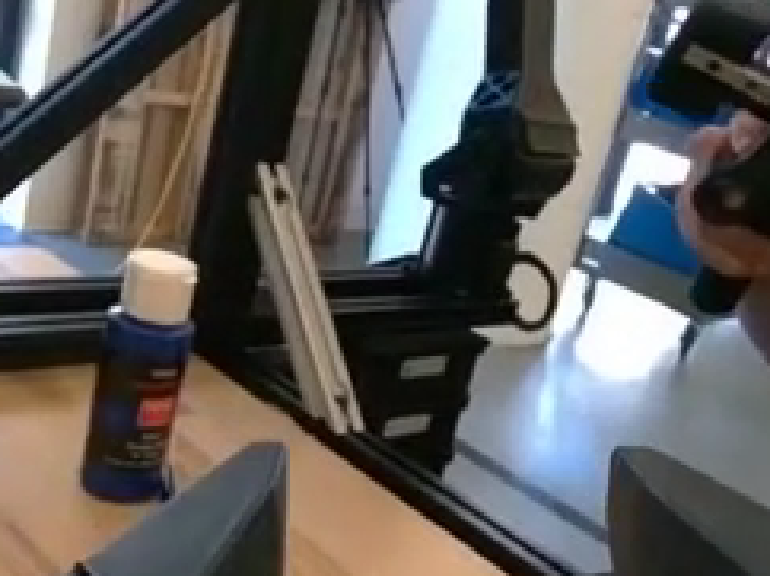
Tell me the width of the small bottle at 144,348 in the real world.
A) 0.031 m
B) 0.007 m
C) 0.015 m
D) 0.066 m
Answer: A) 0.031 m
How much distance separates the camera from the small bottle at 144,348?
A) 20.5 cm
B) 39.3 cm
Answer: B) 39.3 cm
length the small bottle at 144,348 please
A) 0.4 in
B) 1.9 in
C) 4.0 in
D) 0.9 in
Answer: C) 4.0 in
